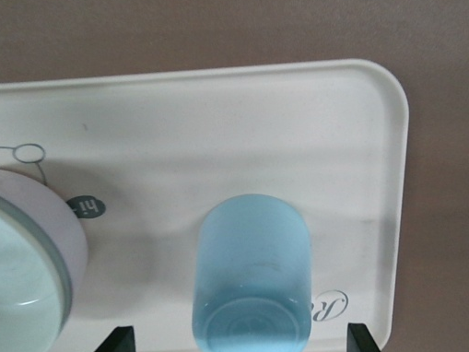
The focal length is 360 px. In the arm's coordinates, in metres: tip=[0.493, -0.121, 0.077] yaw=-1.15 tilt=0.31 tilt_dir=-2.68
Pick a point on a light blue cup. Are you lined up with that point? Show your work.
Light blue cup: pixel (252, 293)
Spot straight below the gripper: (243, 331)
Offset right in the picture ≈ 0.005 m
Offset up in the picture ≈ 0.021 m
Picture right, in the arm's axes = (cos(yaw), sin(yaw)) = (cos(-1.15), sin(-1.15)) = (0.408, -0.913)
Picture up, in the arm's axes = (-sin(yaw), cos(yaw)) = (0.913, 0.408)
Move = offset right × picture right + offset up × picture up = 0.005 × (0.408, -0.913) + 0.021 × (0.913, 0.408) = (0.021, 0.004) m
Goal = tip + move = (0.493, -0.121) + (0.021, 0.004) = (0.514, -0.117) m
Distance to move = √(0.021² + 0.004²) = 0.021 m
Lined up (within 0.02 m)? 0.021 ≥ 0.02, so no
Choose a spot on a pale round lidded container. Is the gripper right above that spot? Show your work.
Pale round lidded container: pixel (9, 280)
Spot straight below the gripper: (243, 331)
Offset right in the picture ≈ -0.153 m
Offset up in the picture ≈ -0.014 m, ignoring height (the point only appears above the landing spot because of the viewpoint)
Picture right, in the arm's axes = (cos(yaw), sin(yaw)) = (cos(-1.15), sin(-1.15)) = (0.408, -0.913)
Picture up, in the arm's axes = (-sin(yaw), cos(yaw)) = (0.913, 0.408)
Move = offset right × picture right + offset up × picture up = -0.153 × (0.408, -0.913) + (-0.014) × (0.913, 0.408) = (-0.075, 0.134) m
Goal = tip + move = (0.493, -0.121) + (-0.075, 0.134) = (0.418, 0.013) m
Distance to move = √((-0.075)² + 0.134²) = 0.154 m
Lined up (within 0.02 m)? 0.154 ≥ 0.02, so no
